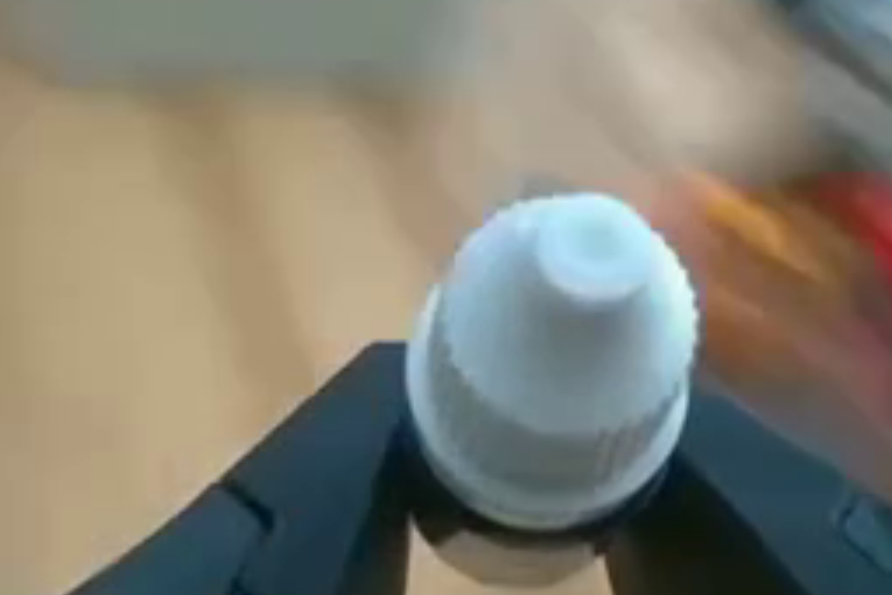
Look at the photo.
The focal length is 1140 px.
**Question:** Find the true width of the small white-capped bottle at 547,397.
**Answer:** ~2.1cm

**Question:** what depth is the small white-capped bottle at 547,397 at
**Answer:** ~7.6cm

